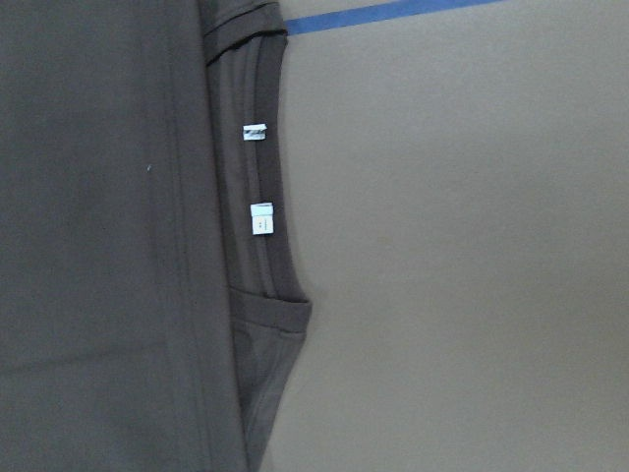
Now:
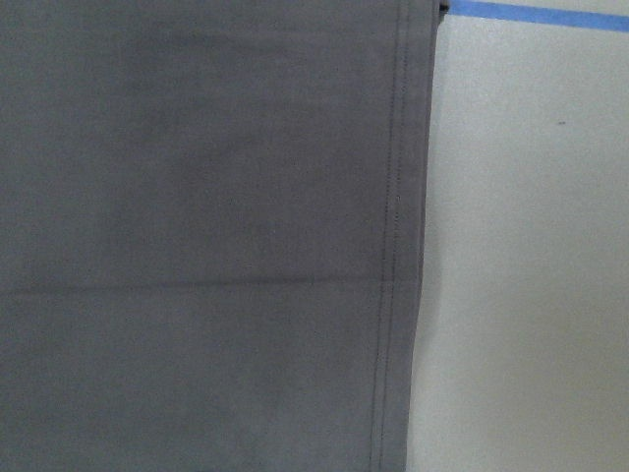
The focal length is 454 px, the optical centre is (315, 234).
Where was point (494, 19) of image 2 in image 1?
[336, 27]
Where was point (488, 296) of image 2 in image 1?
[383, 307]
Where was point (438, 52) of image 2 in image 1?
[288, 75]
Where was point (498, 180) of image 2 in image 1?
[370, 189]
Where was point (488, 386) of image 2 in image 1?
[400, 398]
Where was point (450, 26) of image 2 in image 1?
[294, 45]
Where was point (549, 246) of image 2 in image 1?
[435, 245]
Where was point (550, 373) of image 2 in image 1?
[460, 374]
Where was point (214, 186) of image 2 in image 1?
[108, 251]
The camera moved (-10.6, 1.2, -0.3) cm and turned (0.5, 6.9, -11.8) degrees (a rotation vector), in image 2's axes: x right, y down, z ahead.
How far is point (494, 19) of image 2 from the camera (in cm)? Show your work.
Same point in image 1: (336, 27)
Lens distortion: small
Without the rotation = (336, 27) rotated by (-0.5, -6.9, 11.8) degrees = (323, 36)
Disparity in x = 323 - 494 = -171 px
Pixels from centre = 323 - 315 = 8 px
Depth = (focal length * move right - pixels from centre * move ahead) / disparity = (454 * (-10.6) - 8 * (-0.3)) / (-171) = (-4812.4 - (-2.4)) / (-171) = -4810 / (-171) = 28.1 cm
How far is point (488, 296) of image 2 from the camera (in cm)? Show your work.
Same point in image 1: (383, 307)
Lens distortion: small
Without the rotation = (383, 307) rotated by (-0.5, -6.9, 11.8) degrees = (312, 317)
Disparity in x = 312 - 488 = -176 px
Pixels from centre = 312 - 315 = -3 px
Depth = (focal length * move right - pixels from centre * move ahead) / disparity = (454 * (-10.6) - (-3) * (-0.3)) / (-176) = (-4812.4 - 0.9) / (-176) = -4813.3 / (-176) = 27.3 cm
